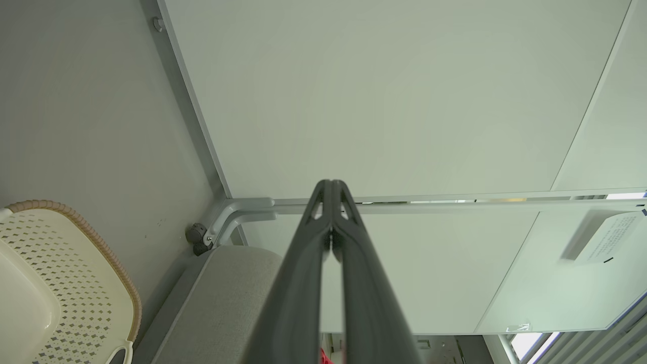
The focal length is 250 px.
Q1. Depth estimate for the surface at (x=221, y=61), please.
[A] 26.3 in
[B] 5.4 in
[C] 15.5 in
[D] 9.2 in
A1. A

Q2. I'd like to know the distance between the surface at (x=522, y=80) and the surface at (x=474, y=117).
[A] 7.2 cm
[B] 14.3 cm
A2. B

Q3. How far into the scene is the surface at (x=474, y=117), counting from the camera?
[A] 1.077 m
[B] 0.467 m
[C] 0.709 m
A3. C

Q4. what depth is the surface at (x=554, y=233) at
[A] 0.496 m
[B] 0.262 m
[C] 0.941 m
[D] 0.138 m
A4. C

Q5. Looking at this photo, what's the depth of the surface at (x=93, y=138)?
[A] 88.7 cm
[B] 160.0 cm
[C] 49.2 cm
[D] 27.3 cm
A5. C

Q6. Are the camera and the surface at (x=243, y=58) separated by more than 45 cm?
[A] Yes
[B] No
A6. A

